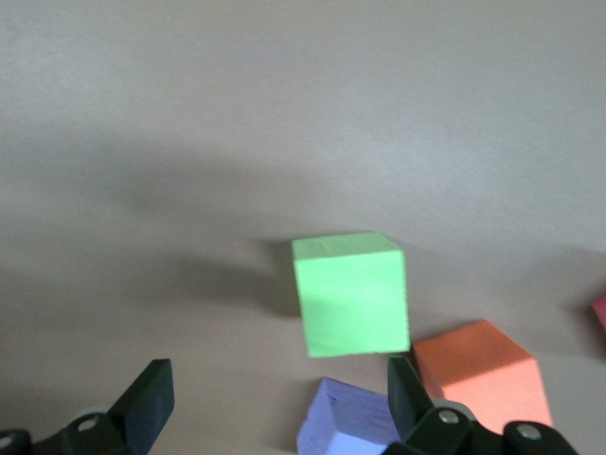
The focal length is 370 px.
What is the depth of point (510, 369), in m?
0.219
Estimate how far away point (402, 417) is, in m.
0.125
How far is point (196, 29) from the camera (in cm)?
23.1
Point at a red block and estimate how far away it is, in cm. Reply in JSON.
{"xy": [472, 365], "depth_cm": 23.1}
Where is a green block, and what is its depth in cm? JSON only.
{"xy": [350, 275], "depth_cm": 20.1}
